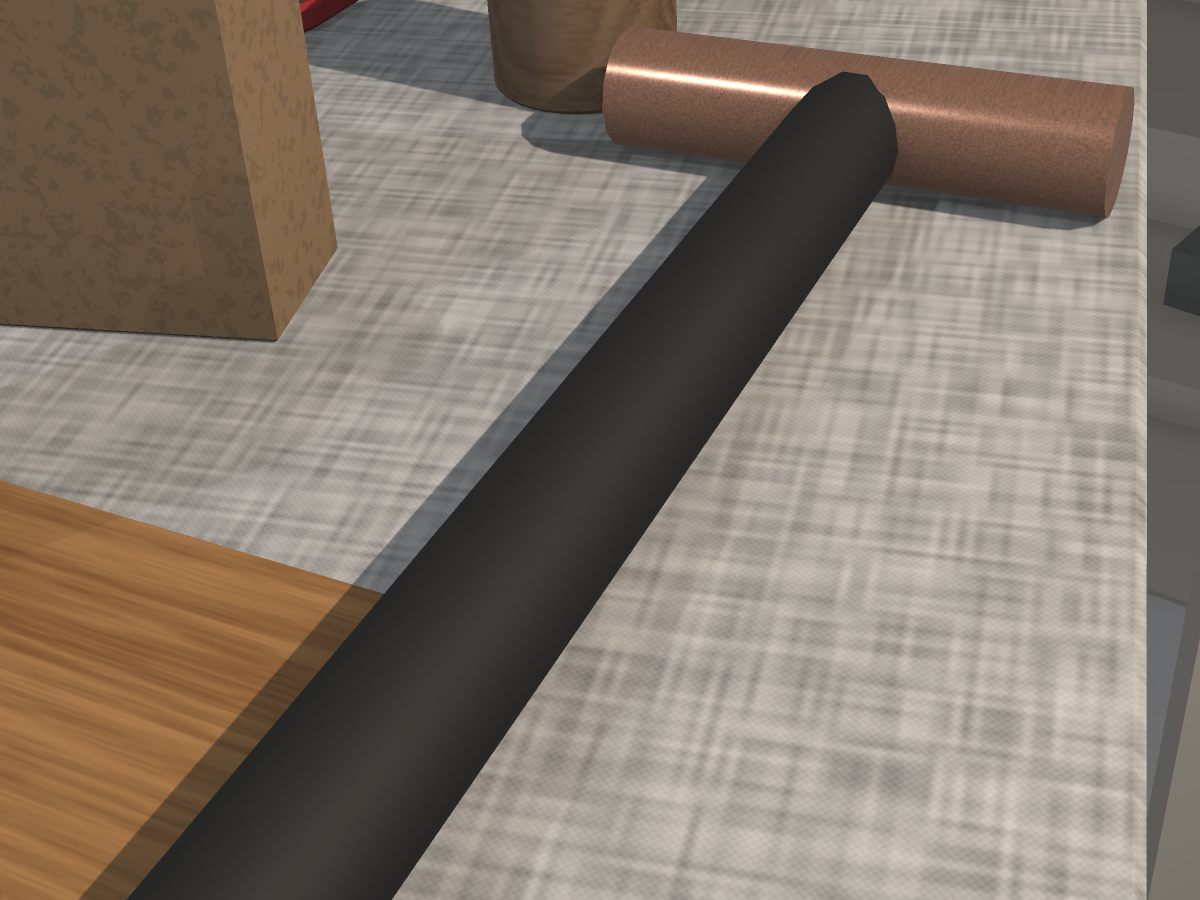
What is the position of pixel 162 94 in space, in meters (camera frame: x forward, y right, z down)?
(0.305, -0.078, -0.063)

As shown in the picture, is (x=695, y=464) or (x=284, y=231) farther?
(x=284, y=231)

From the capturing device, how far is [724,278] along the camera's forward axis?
29.5cm

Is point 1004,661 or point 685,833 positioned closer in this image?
point 685,833

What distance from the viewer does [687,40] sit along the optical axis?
1.237 feet

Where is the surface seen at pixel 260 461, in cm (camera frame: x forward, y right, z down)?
(30.0, -5.9, 0.2)

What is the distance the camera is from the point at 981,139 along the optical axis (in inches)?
13.71

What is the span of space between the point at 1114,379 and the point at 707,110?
0.367ft

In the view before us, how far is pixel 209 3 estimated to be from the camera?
0.961ft

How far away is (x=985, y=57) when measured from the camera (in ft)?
1.40

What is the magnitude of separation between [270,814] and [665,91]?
0.22m

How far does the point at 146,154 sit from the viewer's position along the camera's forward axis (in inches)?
12.31

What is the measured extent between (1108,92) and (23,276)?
0.22 m

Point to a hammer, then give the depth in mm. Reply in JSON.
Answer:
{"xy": [620, 433], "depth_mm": 260}

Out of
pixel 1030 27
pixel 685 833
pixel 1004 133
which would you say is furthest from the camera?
pixel 1030 27

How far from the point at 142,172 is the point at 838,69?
0.14 meters

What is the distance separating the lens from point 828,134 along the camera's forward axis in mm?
338

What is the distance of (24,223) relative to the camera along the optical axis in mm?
327
